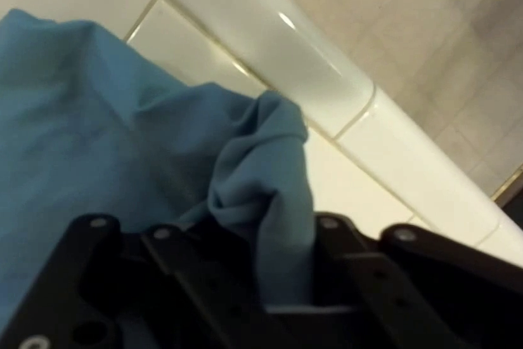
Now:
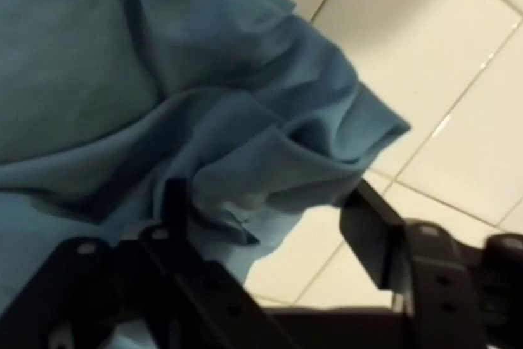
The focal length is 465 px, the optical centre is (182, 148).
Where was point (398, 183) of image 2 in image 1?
hidden
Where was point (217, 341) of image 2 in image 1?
on the gripper
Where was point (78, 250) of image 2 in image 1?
on the gripper
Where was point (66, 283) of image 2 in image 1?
on the gripper
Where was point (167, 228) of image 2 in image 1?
on the gripper
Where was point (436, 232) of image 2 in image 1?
on the gripper
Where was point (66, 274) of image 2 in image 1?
on the gripper
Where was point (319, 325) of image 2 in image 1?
on the gripper
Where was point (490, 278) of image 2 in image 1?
on the gripper
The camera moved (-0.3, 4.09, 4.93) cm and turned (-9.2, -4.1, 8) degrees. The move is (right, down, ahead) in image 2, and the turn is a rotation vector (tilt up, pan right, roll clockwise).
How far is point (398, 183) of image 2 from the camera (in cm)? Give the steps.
In image 1: hidden, so can't triangulate
Depth ≈ 28.4 cm
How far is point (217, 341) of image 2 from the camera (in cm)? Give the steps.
In image 1: it moves with the camera, so can't triangulate
Depth ≈ 8.0 cm
